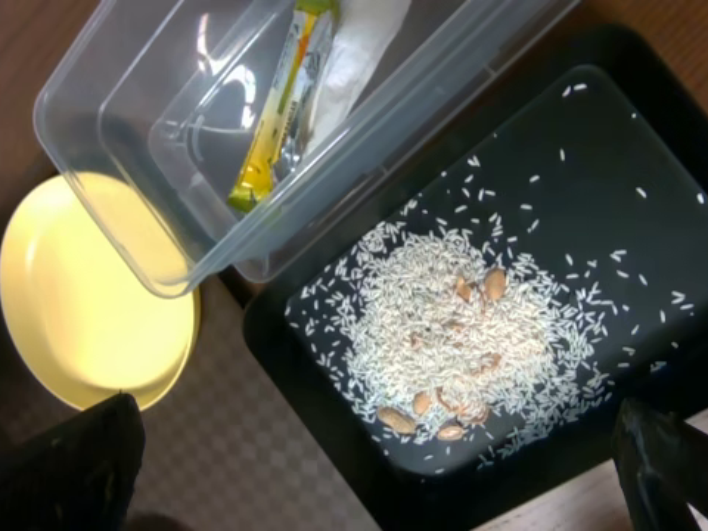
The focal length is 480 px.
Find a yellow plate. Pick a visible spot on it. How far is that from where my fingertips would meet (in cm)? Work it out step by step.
Where the fingertips would meet: pixel (370, 439), depth ≈ 9.5 cm
Yellow plate: pixel (102, 337), depth ≈ 38.1 cm
Ahead = object depth − fingertip depth = 38.1 − 9.5 = 28.6 cm
Right of the fingertips ≈ -21.5 cm
Down from the fingertips ≈ 2.4 cm
Total distance = √(ahead² + right² + down²) = √(28.6² + (-21.5)² + 2.4²) = 35.9 cm
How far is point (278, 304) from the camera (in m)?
0.332
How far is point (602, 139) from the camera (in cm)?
26.1
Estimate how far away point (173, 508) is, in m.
0.386
